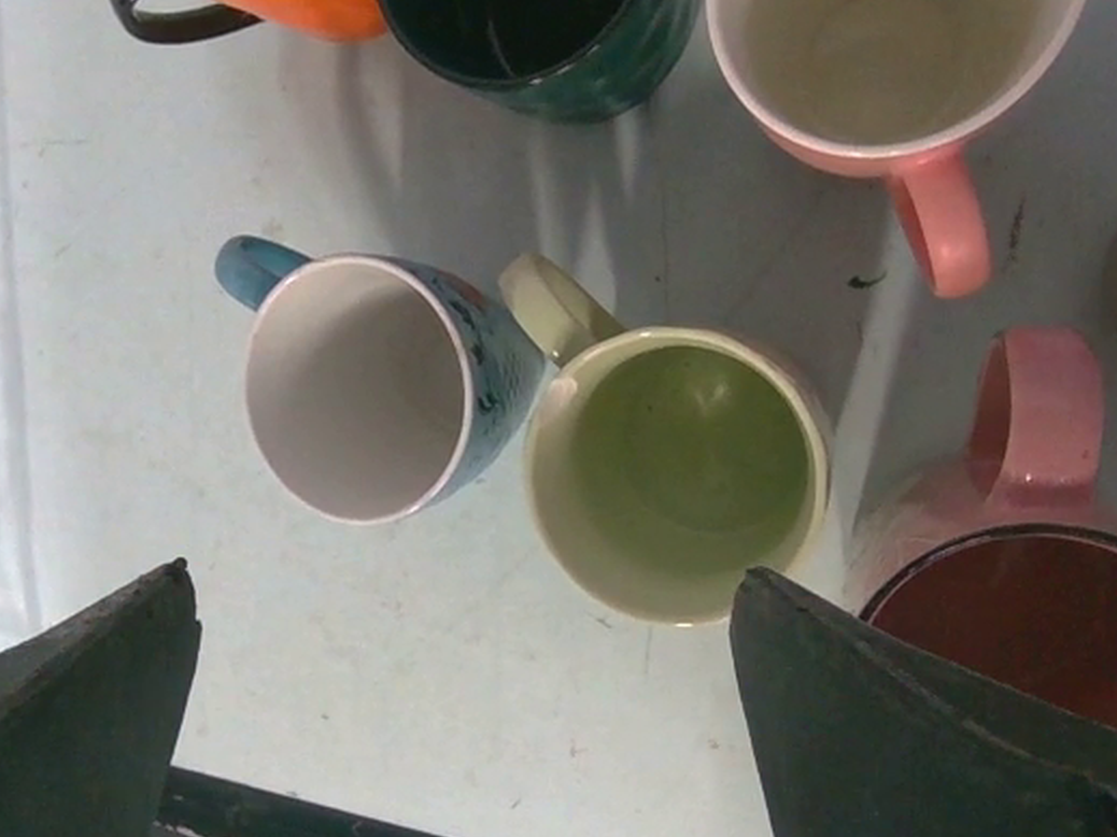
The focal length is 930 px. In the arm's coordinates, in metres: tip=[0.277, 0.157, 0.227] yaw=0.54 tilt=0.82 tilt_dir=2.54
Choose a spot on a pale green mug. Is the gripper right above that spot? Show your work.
Pale green mug: at (676, 431)
Going straight down, the gripper lands at: (698, 434)
Gap right in the image: about -0.008 m
Gap up in the image: about 0.000 m
Image right, in the arm's axes = (cos(yaw), sin(yaw)) = (cos(0.54), sin(0.54)) = (0.858, 0.514)
Image up, in the arm's axes = (-sin(yaw), cos(yaw)) = (-0.514, 0.858)
Move = gap right * image right + gap up * image up = -0.008 * (0.858, 0.514) + 0.000 * (-0.514, 0.858) = (-0.007, -0.004) m
Goal = tip + move = (0.277, 0.157) + (-0.007, -0.004) = (0.270, 0.153) m
Distance to move = sqrt((-0.007)^2 + (-0.004)^2) = 0.008 m
Lined up (within 0.02 m)? 0.008 < 0.02, so yes
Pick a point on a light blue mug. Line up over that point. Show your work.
Light blue mug: at (392, 373)
Going straight down, the gripper lands at: (698, 434)
Gap right in the image: about -0.111 m
Gap up in the image: about 0.020 m
Image right, in the arm's axes = (cos(yaw), sin(yaw)) = (cos(0.54), sin(0.54)) = (0.858, 0.514)
Image up, in the arm's axes = (-sin(yaw), cos(yaw)) = (-0.514, 0.858)
Move = gap right * image right + gap up * image up = -0.111 * (0.858, 0.514) + 0.020 * (-0.514, 0.858) = (-0.106, -0.040) m
Goal = tip + move = (0.277, 0.157) + (-0.106, -0.040) = (0.171, 0.117) m
Distance to move = sqrt((-0.106)^2 + (-0.040)^2) = 0.113 m
Lined up already (within 0.02 m)? 0.113 >= 0.02, so no
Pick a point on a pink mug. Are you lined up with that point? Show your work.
Pink mug: at (879, 50)
Going straight down, the gripper lands at: (698, 434)
Gap right in the image: about 0.053 m
Gap up in the image: about 0.128 m
Image right, in the arm's axes = (cos(yaw), sin(yaw)) = (cos(0.54), sin(0.54)) = (0.858, 0.514)
Image up, in the arm's axes = (-sin(yaw), cos(yaw)) = (-0.514, 0.858)
Move = gap right * image right + gap up * image up = 0.053 * (0.858, 0.514) + 0.128 * (-0.514, 0.858) = (-0.020, 0.137) m
Goal = tip + move = (0.277, 0.157) + (-0.020, 0.137) = (0.257, 0.294) m
Distance to move = sqrt((-0.020)^2 + 0.137^2) = 0.138 m
Lined up (within 0.02 m)? 0.138 >= 0.02, so no
